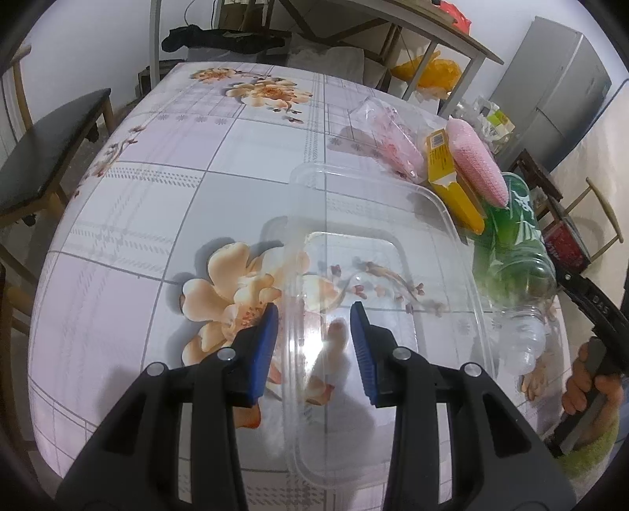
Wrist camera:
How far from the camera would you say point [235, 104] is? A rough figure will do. 25 cm.
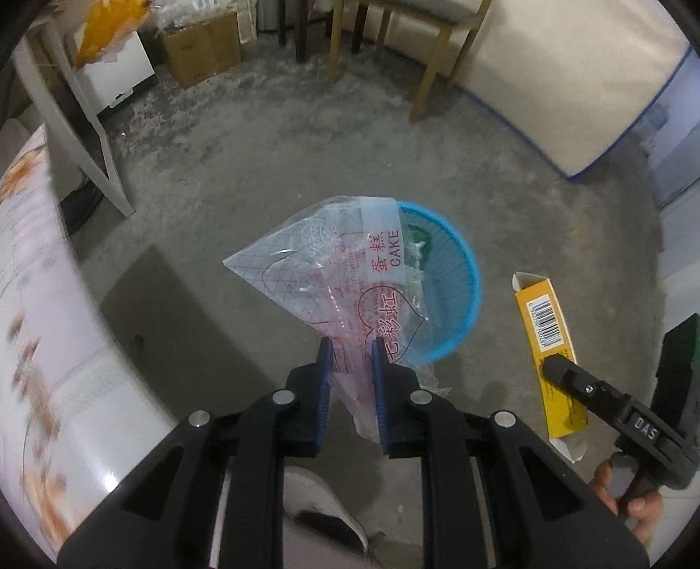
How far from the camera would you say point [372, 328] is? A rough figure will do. 13 cm.
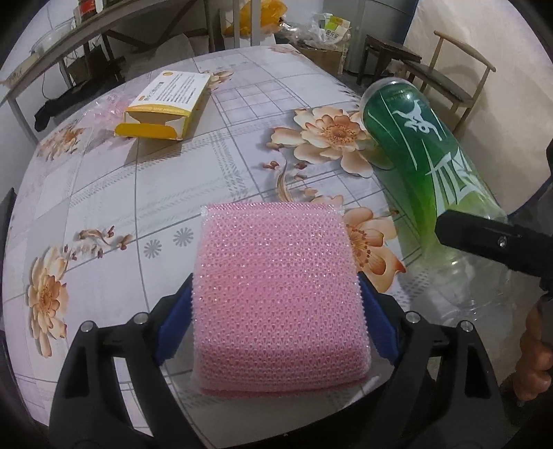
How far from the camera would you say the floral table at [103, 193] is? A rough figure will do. 16 cm.
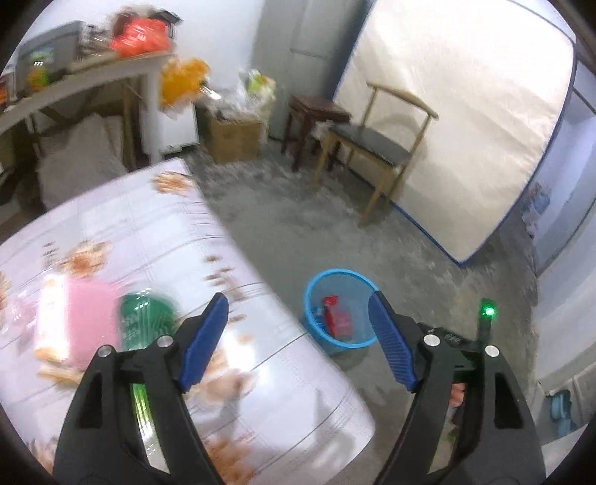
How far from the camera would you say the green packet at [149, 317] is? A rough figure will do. 17 cm.
